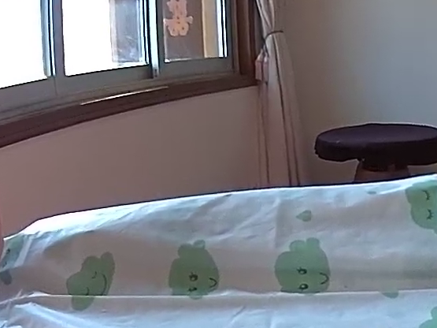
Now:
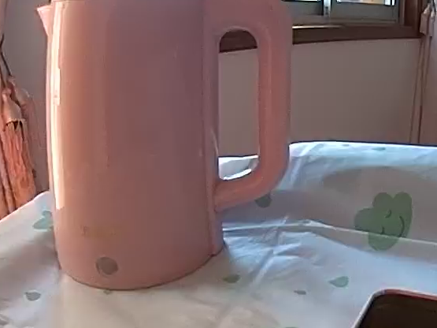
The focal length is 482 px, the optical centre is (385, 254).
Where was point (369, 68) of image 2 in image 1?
[205, 124]
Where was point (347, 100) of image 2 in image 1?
[186, 159]
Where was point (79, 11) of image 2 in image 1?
out of view
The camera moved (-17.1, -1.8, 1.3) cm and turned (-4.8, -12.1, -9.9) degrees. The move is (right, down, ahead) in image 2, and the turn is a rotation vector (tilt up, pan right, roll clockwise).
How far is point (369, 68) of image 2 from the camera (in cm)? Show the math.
In image 1: (205, 124)
Lens distortion: too large to triangulate
Estimated depth ≈ 191.6 cm
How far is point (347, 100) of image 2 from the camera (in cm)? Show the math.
In image 1: (186, 159)
Lens distortion: too large to triangulate
Estimated depth ≈ 183.9 cm
